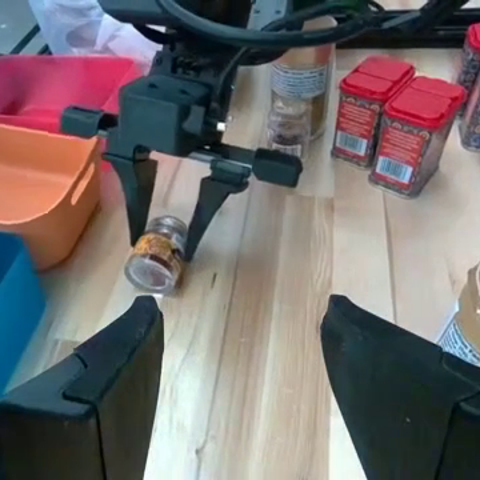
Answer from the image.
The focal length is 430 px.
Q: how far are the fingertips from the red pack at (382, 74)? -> 0.364 m
